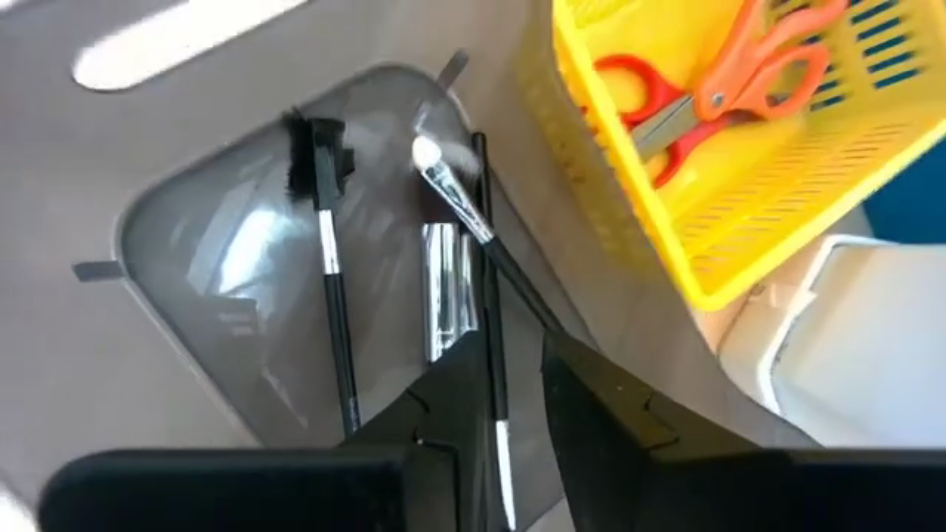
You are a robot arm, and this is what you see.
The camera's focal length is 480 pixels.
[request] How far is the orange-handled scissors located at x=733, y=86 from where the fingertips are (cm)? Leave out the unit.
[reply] 15.2
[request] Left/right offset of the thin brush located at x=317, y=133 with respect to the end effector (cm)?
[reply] 6.0 left
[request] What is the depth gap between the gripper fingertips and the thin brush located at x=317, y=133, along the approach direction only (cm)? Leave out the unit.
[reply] 5.9
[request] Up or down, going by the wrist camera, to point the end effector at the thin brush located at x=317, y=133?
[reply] up
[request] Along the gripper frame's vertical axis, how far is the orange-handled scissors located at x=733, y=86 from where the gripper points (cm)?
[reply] 6.0 up
